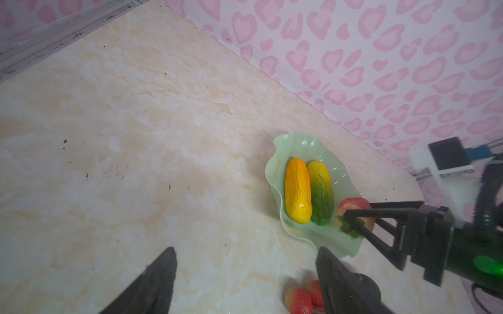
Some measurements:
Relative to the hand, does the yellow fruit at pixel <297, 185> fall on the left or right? right
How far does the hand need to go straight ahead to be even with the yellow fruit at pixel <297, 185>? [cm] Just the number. 20.3
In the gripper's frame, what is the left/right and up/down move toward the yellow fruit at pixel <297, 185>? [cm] right: 9.8, down: 10.2
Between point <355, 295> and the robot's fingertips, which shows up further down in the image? point <355, 295>
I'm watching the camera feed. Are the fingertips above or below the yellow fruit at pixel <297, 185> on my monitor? below
